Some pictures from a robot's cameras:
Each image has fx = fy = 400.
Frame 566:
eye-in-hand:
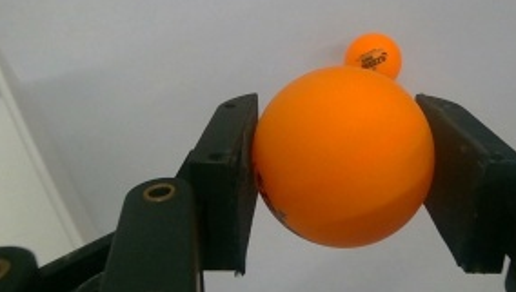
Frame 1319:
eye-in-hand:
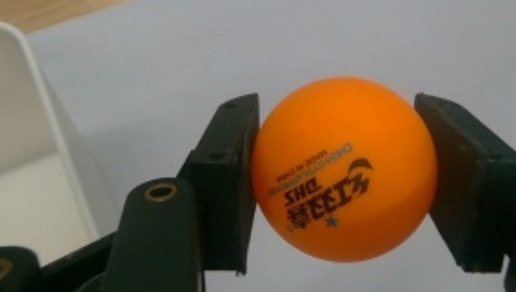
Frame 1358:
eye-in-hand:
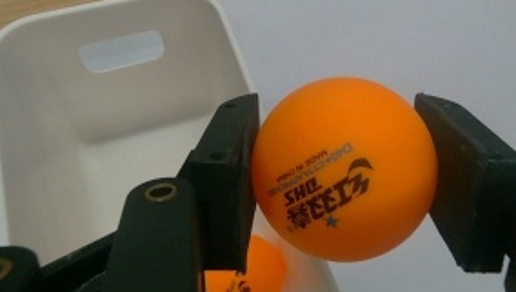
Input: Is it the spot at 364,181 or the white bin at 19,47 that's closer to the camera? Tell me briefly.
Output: That's the spot at 364,181.
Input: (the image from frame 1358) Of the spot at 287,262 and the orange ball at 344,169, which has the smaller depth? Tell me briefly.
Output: The orange ball at 344,169 is nearer.
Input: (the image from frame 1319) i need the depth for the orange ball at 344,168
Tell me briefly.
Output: Roughly 78 millimeters from the viewpoint.
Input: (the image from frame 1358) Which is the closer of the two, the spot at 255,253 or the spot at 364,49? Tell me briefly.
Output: I'd say the spot at 255,253.
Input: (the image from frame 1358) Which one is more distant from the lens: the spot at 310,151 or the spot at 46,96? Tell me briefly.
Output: It would be the spot at 46,96.
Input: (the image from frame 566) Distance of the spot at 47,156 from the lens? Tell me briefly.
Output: I'd estimate 170 millimeters.
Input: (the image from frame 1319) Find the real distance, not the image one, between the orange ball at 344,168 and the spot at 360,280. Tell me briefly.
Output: approx 168 millimeters
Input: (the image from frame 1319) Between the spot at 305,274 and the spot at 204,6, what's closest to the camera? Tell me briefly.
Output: Closer: the spot at 305,274
